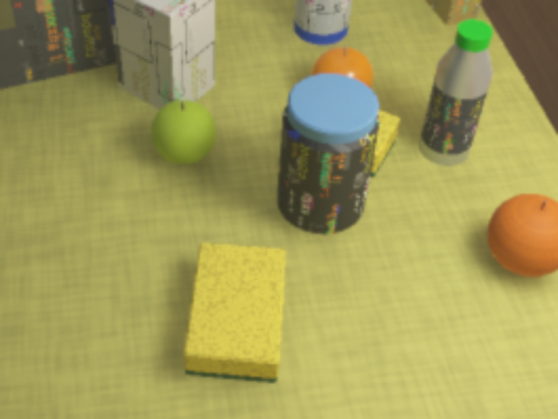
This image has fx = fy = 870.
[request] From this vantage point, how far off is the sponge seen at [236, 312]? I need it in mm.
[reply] 694 millimeters
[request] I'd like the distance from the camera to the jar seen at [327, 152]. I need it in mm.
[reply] 708 millimeters
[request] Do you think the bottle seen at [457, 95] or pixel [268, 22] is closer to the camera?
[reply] the bottle seen at [457, 95]
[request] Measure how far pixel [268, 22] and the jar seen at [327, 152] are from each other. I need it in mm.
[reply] 342 millimeters
